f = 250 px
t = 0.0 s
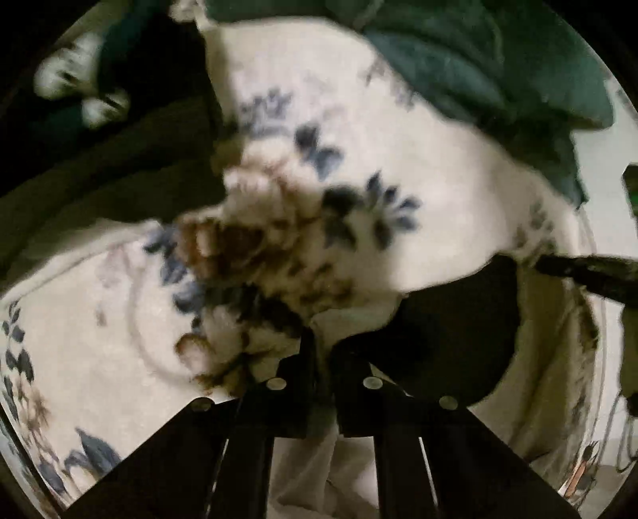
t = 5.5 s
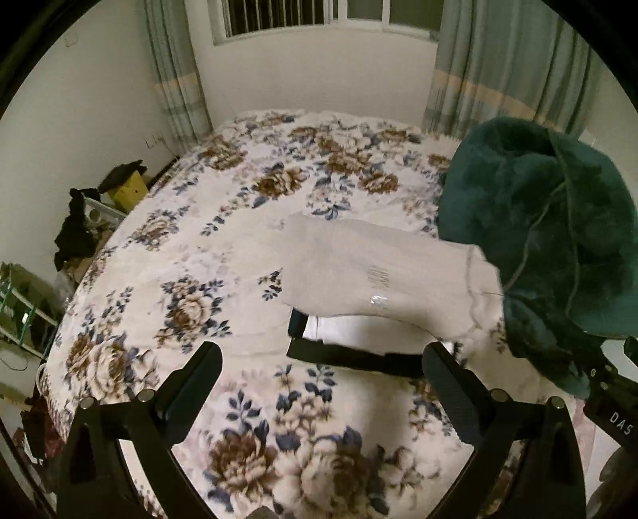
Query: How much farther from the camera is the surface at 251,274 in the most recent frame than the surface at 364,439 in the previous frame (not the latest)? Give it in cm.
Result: 40.5 cm
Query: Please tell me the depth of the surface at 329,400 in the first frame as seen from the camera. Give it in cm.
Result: Roughly 9.6 cm
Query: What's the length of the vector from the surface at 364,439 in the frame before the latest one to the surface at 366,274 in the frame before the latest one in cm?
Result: Roughly 9.0 cm
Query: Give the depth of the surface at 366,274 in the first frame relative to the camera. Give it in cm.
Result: Roughly 12.3 cm
